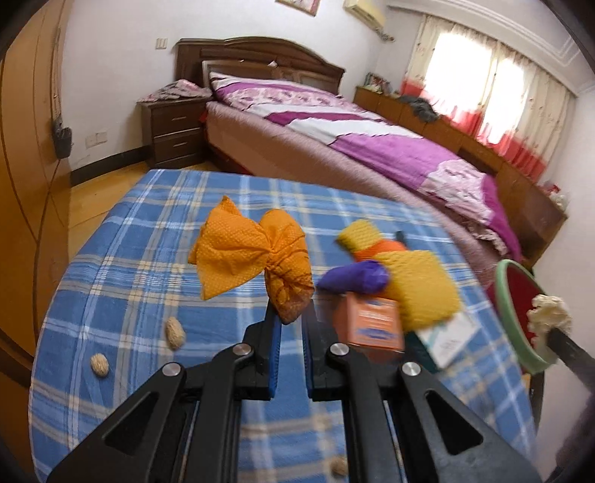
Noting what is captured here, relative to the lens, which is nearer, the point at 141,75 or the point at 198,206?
the point at 198,206

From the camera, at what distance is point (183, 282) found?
0.653ft

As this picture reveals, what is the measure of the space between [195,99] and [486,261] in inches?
70.10

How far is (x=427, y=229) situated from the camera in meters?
0.393

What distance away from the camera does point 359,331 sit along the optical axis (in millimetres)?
153

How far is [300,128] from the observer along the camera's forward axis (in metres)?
1.044

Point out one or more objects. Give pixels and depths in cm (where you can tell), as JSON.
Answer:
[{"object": "blue checked tablecloth", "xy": [146, 283], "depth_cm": 18.5}, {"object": "crumpled orange cloth wad", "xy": [255, 256], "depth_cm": 9.7}, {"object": "bin", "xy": [519, 309]}, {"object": "white-and-teal box", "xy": [447, 341], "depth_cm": 16.9}]

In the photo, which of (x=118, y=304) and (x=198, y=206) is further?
(x=198, y=206)

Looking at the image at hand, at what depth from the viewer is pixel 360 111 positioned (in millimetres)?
2121

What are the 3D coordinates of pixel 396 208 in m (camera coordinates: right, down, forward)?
(0.192, -0.064, 0.419)

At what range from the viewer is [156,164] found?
4.284 feet

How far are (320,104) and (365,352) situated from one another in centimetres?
204.0

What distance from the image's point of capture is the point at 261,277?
22.8 cm

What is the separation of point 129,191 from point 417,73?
3694mm

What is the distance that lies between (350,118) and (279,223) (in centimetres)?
174.5

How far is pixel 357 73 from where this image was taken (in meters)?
2.663

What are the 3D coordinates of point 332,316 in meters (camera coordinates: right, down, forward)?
(0.033, 0.070, 0.208)

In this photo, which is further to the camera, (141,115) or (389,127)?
(389,127)
